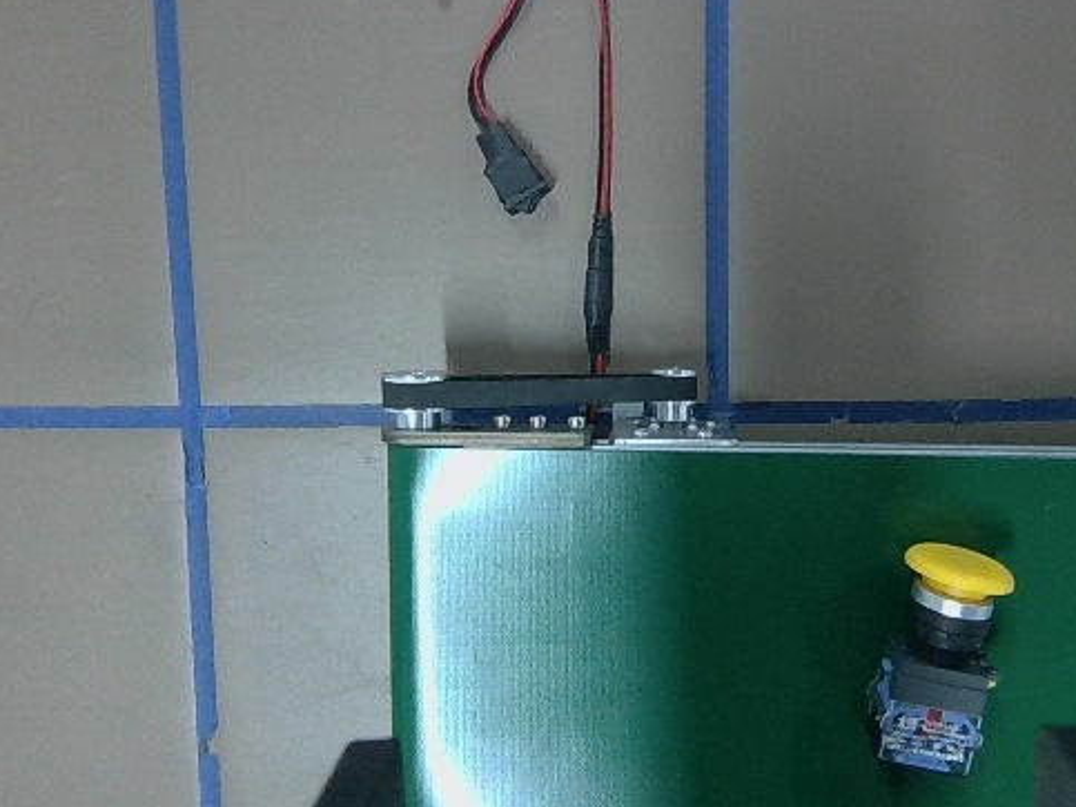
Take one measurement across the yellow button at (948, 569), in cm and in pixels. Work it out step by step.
Actual span ≈ 3.9 cm
Endpoints: (905, 555), (1012, 591)
Apparent span = √((1012 − 905)² + (591 − 555)²) = 113 px
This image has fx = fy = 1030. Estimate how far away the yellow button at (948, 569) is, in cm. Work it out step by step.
Depth = focal length × actual span ÷ apparent span = 1030 × 3.9 ÷ 113 = 35.5 cm
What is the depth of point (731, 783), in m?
0.40
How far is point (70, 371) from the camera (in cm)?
46.7
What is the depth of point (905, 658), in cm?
37.7
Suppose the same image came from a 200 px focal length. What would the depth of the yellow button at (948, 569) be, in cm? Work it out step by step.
Depth = focal length × actual span ÷ apparent span = 200 × 3.9 ÷ 113 = 6.9 cm
